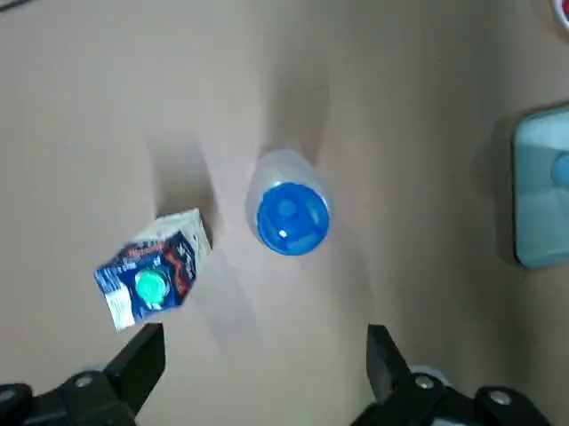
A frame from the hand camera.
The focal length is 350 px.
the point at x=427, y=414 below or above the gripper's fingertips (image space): Below.
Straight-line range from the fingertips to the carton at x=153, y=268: 9.6 inches.
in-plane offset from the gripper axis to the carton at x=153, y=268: Left: 5.3 inches / down: 1.1 inches.
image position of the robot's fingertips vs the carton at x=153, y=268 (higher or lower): Lower.
